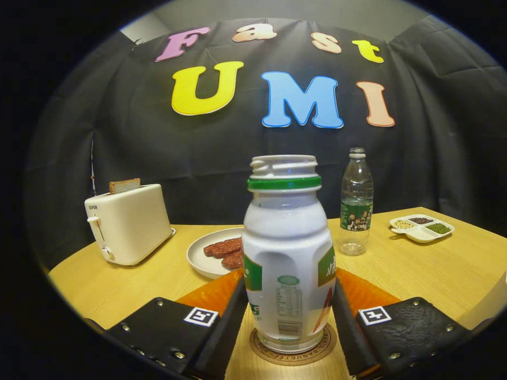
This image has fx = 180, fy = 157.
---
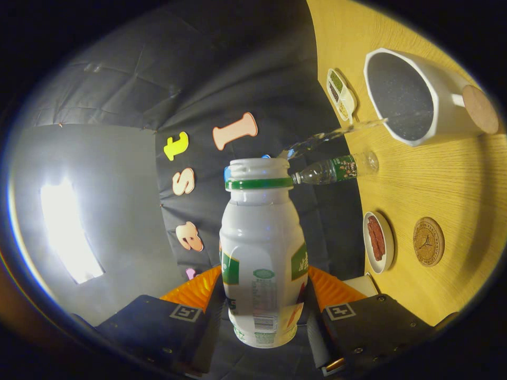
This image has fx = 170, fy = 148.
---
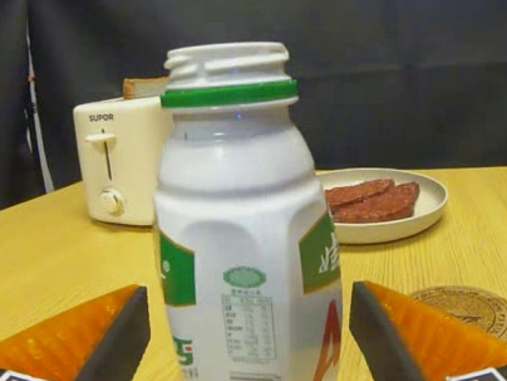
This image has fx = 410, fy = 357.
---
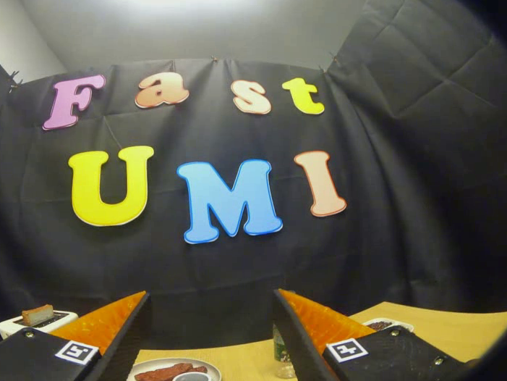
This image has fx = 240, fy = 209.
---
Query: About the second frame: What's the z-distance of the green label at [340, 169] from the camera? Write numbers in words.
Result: Thirty-four centimetres
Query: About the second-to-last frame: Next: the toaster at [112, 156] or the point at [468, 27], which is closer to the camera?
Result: The toaster at [112, 156]
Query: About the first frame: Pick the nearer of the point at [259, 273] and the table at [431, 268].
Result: The point at [259, 273]
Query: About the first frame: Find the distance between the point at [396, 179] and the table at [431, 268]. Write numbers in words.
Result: Fifty-six centimetres
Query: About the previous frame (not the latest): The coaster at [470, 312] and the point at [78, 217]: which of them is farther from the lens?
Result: The point at [78, 217]
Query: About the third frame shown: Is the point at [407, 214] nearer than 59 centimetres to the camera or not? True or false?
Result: True
